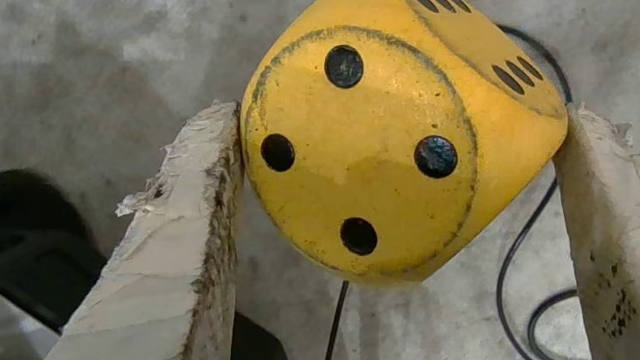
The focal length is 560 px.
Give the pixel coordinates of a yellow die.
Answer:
(386, 127)

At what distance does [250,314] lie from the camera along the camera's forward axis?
1.932 ft

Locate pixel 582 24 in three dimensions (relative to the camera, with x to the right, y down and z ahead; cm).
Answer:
(23.1, -13.6, 46.8)

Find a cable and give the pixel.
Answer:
(502,283)

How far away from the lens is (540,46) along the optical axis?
0.476 meters

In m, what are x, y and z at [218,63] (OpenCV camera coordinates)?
(-0.092, -0.107, 0.514)

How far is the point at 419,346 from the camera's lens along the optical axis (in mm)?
577

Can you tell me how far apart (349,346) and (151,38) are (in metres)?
0.363

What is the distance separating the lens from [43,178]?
53.0cm

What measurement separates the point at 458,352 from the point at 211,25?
15.95 inches

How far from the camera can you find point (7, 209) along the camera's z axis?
1.627ft

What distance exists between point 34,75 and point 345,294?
36.8 centimetres

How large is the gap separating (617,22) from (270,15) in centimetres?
30.7

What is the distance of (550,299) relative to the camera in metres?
0.543

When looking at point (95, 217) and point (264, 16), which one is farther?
point (95, 217)

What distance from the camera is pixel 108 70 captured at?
528 mm

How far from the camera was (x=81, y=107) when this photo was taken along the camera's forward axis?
0.541 metres
